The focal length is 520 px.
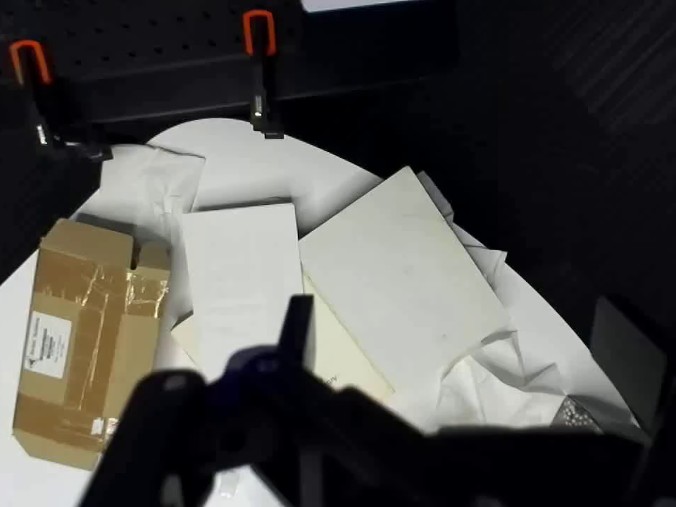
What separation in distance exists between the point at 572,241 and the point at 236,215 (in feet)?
3.812

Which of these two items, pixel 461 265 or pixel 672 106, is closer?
pixel 461 265

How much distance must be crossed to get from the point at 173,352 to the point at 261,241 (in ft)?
0.630

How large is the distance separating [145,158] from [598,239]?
1.302m

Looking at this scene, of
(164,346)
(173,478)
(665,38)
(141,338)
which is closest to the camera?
(173,478)

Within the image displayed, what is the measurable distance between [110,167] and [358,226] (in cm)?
31.8

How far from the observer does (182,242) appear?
2.164 ft

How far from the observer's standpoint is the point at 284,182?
665mm

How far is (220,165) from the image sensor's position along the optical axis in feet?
2.166

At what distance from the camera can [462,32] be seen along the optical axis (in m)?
1.354

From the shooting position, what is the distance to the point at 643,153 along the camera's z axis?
143.8cm

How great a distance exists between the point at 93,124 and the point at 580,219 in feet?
4.302

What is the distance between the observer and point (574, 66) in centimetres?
138.4

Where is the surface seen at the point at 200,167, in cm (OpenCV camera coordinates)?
(-17.4, -10.9, 66.1)

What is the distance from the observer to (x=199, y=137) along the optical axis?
654 mm

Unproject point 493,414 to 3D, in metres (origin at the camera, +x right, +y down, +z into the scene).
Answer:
(0.225, 0.233, 0.740)

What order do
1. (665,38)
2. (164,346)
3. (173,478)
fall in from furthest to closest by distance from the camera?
(665,38) → (164,346) → (173,478)

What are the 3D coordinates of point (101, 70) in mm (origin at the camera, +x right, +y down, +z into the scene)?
(-264, -204, 588)

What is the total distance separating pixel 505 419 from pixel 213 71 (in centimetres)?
61.0

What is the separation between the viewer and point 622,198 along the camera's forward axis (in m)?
1.462

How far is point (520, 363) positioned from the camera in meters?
0.733

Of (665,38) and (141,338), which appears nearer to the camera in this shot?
(141,338)

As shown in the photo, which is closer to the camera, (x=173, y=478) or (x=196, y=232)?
(x=173, y=478)
